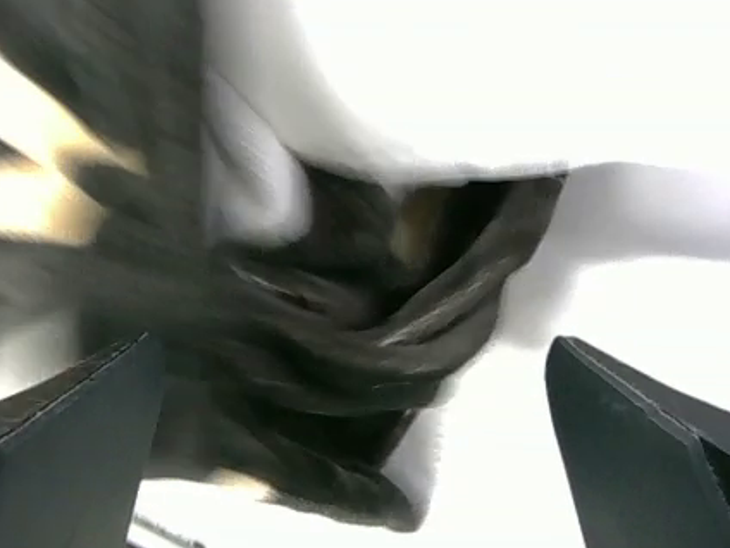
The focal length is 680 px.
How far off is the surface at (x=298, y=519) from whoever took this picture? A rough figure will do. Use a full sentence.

The surface at (x=298, y=519) lies at roughly 33 centimeters from the camera.

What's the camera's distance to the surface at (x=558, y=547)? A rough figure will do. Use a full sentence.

Measured from the camera, the surface at (x=558, y=547) is 28 centimeters away.

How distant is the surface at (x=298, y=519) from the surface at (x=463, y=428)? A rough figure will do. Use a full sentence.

The estimated distance from the surface at (x=298, y=519) to the surface at (x=463, y=428) is 10 centimeters.

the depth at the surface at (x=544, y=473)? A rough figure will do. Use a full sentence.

The surface at (x=544, y=473) sits 28 centimeters from the camera.

